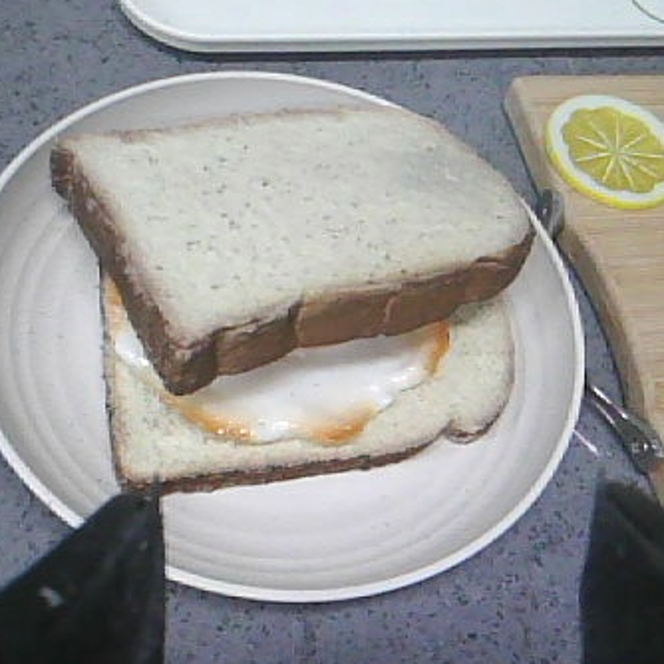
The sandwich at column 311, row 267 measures 129 mm across.
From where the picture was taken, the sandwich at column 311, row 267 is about 279 mm away.
